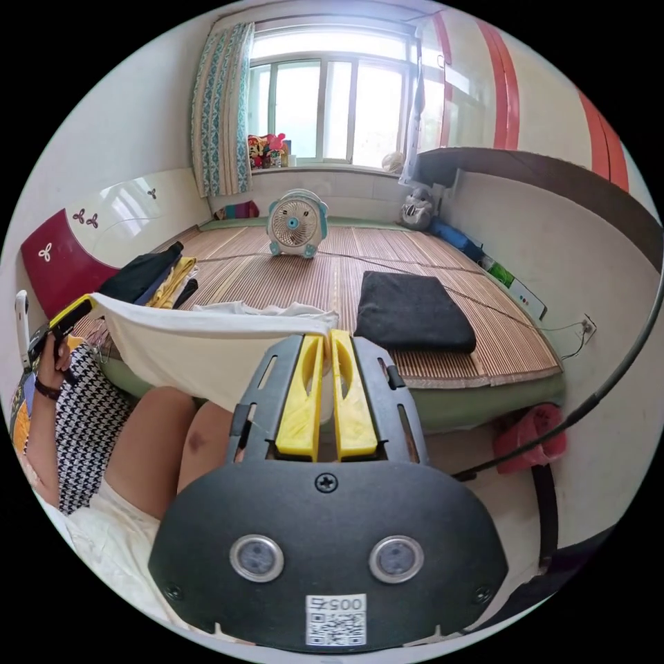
[INFO] lens-to-point at [507, 312] distance: 24.1 inches.
[INFO] the point at [317, 292] depth: 25.7 inches.
[INFO] the point at [301, 442] range from camera: 2.4 inches.
[INFO] the point at [227, 215]–the point at [507, 312] distance: 89.1 inches.
[INFO] the point at [182, 286] z distance from camera: 21.8 inches.
[INFO] est. distance the point at [182, 286] to the point at [301, 442]: 29.6 inches.
[INFO] the point at [198, 209] ↔ the point at [317, 292] distance: 65.8 inches.
[INFO] the point at [227, 215] depth: 59.6 inches.
